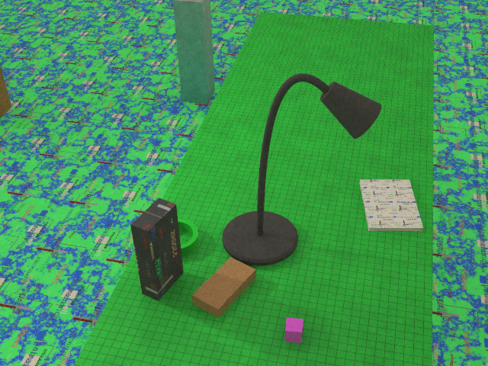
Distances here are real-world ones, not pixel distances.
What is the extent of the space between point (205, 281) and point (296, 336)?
0.213 metres

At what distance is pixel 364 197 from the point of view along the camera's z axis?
4.778 ft

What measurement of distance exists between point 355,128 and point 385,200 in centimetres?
39.2

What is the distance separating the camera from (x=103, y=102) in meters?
3.587

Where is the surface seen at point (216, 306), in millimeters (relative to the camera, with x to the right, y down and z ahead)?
(-52, 229, 1187)

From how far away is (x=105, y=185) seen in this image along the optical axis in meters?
2.989

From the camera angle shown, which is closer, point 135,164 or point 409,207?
point 409,207

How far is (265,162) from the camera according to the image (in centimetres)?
122.5

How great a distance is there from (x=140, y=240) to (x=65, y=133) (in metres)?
2.347

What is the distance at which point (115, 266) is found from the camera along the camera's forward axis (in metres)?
2.571

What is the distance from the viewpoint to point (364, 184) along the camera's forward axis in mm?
1492

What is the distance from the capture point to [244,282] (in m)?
1.236

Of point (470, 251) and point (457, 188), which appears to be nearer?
point (470, 251)

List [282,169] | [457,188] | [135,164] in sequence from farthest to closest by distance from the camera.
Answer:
[135,164], [457,188], [282,169]

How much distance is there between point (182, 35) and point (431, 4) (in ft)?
7.069

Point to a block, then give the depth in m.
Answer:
(293, 330), 1.133 m

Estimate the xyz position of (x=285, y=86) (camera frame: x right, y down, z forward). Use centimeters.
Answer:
(7.2, -16.8, 111.2)

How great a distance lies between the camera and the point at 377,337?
3.792 ft
